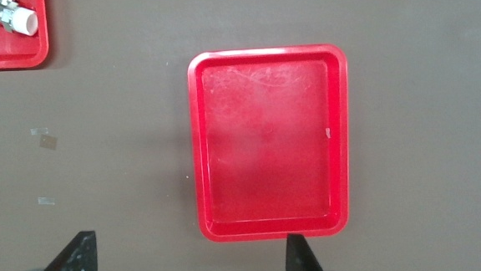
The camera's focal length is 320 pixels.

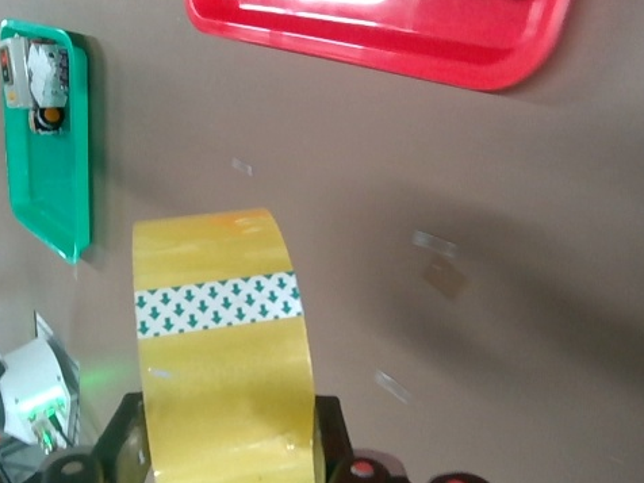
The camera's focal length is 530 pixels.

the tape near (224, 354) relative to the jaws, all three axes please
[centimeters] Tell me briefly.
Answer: 0.4 centimeters to the left, 1.8 centimeters up and 1.3 centimeters forward.
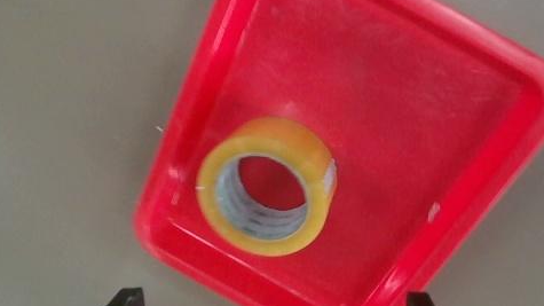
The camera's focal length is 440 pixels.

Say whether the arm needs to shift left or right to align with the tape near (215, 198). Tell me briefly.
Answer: It's left for the tape near (215, 198).
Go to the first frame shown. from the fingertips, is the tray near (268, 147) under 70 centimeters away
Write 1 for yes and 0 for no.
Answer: 1
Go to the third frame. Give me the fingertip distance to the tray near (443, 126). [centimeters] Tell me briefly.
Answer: 24.2 centimeters.
